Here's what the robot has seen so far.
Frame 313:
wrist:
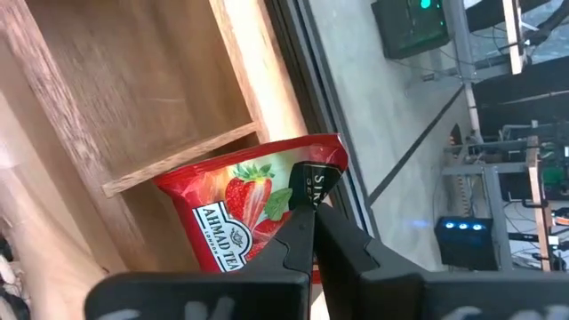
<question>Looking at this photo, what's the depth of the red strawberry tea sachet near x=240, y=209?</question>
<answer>approx. 0.11 m</answer>
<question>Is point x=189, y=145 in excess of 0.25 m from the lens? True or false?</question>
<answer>false</answer>
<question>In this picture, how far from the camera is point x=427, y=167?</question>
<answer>approx. 2.99 m</answer>
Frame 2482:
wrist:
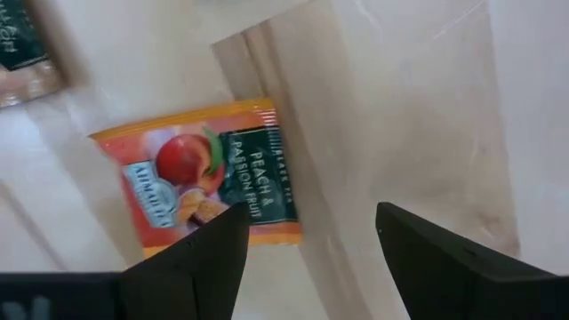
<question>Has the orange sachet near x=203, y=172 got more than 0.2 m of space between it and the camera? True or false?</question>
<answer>false</answer>
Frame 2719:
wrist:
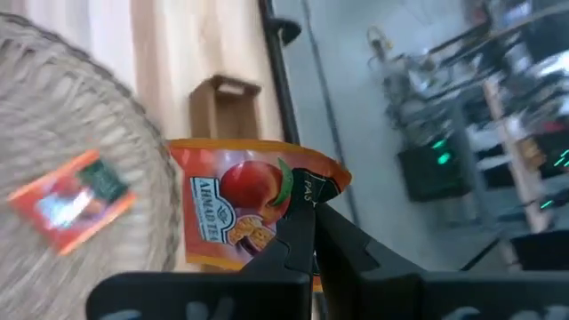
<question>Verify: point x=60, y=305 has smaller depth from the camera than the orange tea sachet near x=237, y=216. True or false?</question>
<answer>false</answer>
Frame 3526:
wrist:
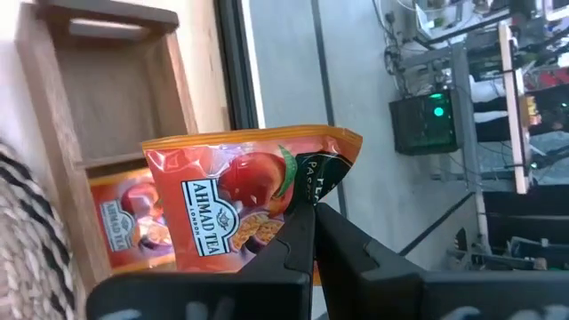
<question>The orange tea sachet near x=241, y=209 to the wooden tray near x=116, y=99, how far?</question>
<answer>approx. 0.15 m</answer>
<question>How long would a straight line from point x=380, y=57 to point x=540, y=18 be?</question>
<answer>approx. 1.20 m</answer>
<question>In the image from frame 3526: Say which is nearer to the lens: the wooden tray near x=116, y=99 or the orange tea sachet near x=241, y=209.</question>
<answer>the orange tea sachet</answer>
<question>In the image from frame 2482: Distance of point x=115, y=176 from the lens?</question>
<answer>approx. 0.13 m</answer>
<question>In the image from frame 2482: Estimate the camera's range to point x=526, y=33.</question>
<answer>approx. 0.09 m</answer>
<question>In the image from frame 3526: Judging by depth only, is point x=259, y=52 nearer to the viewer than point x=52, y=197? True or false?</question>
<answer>false</answer>
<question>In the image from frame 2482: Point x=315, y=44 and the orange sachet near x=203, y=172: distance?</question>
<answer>approx. 0.06 m</answer>
